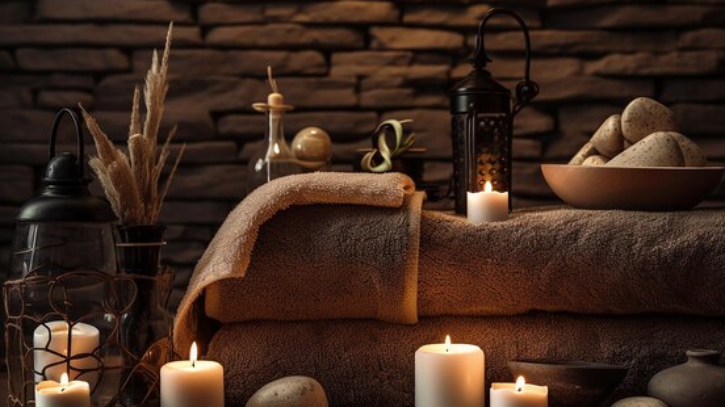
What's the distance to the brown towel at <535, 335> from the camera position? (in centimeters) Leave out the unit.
155.6

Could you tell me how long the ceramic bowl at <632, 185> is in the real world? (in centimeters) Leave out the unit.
18.7

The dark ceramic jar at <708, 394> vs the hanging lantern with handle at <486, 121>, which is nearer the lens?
dark ceramic jar

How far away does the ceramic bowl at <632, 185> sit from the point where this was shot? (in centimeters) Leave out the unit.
159.9

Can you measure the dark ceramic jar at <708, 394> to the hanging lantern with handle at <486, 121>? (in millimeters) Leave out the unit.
425

